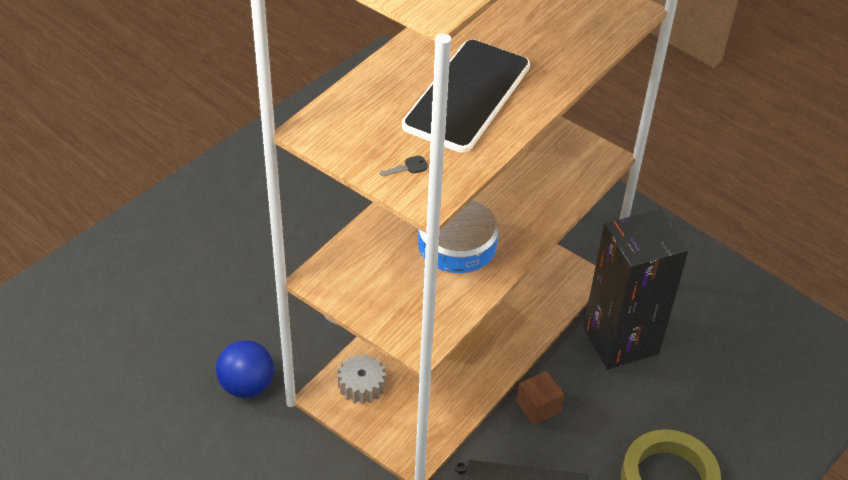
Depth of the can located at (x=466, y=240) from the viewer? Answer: Roughly 132 centimeters
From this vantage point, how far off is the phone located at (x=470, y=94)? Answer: Roughly 119 centimeters
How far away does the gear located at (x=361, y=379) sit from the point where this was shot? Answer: Roughly 147 centimeters
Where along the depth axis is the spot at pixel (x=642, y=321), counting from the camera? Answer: Roughly 148 centimeters
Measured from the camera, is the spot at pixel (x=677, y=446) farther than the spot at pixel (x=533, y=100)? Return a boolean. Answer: True
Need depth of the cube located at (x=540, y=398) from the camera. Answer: Roughly 145 centimeters
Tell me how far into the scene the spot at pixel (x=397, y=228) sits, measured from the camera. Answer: Roughly 138 centimeters
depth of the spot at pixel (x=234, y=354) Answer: Roughly 144 centimeters
